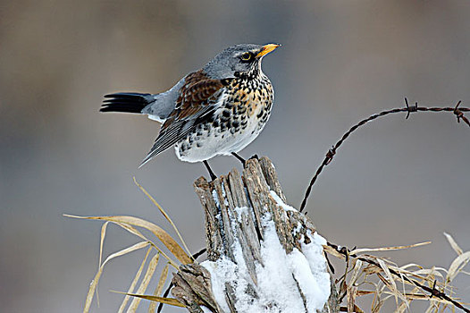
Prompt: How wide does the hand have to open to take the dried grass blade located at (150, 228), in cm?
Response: around 0.8 centimeters

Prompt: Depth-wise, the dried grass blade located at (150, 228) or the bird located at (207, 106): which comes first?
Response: the dried grass blade

